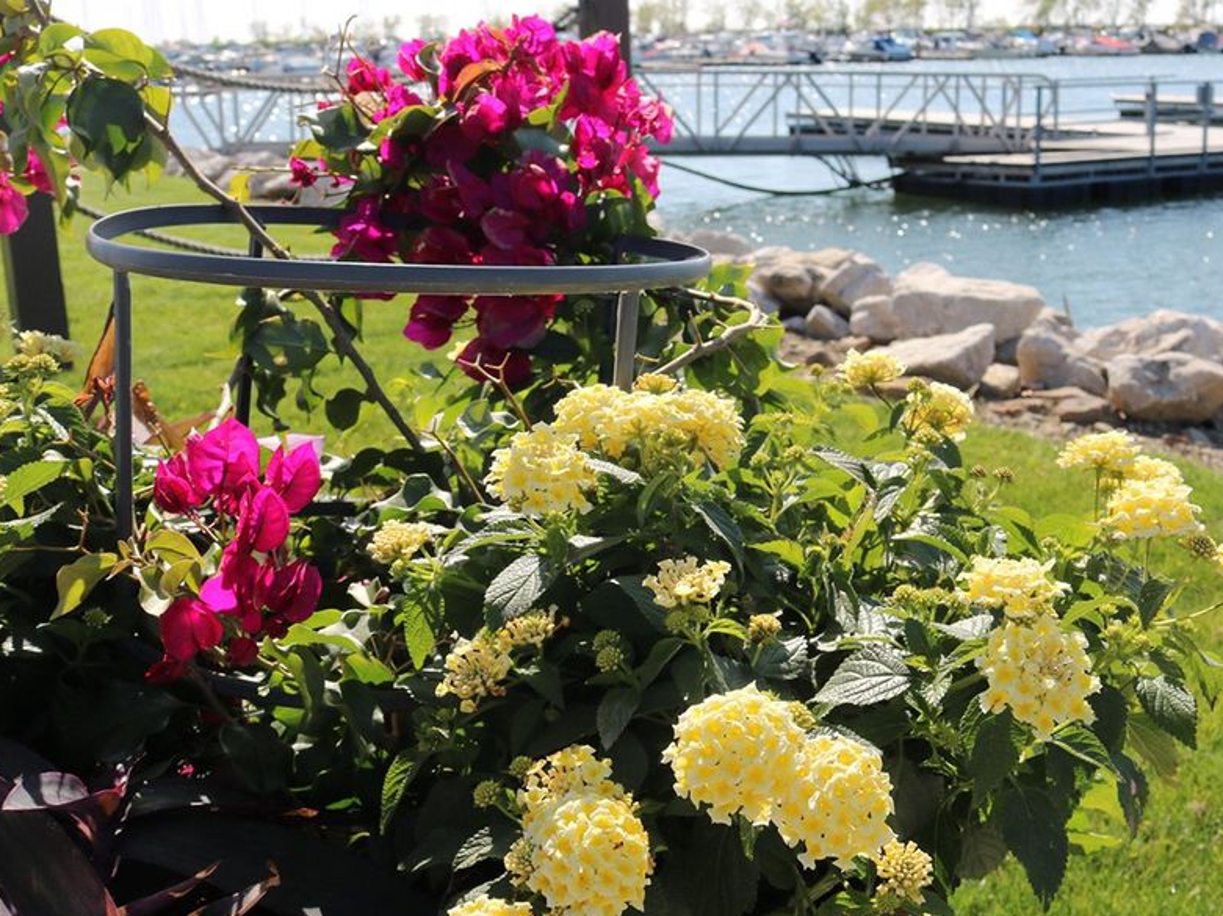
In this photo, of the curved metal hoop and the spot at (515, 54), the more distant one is the spot at (515, 54).
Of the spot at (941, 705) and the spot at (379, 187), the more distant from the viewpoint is the spot at (379, 187).
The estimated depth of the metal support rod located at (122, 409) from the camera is 1131 mm.
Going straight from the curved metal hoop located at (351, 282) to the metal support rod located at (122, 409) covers 181 mm.
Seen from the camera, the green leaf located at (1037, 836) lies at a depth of 1006 mm.
